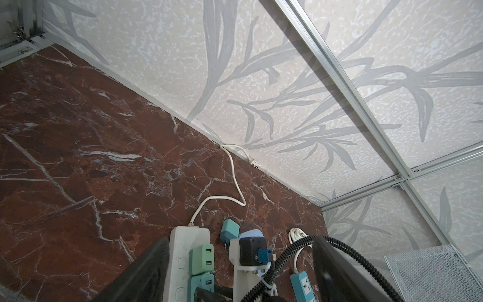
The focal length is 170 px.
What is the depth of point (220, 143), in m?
0.615
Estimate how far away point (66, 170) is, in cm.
29.0
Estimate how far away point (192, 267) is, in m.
0.296
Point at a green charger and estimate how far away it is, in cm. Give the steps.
Position in the image: (202, 254)
Endpoints: (189, 260), (214, 259)
Size in the image = sqrt((214 - 189)^2 + (260 - 259)^2) = 25 px
Physical size: about 4.3 cm
Depth = focal length * physical size / size in the image = 170 * 4.3 / 25 = 29.2 cm
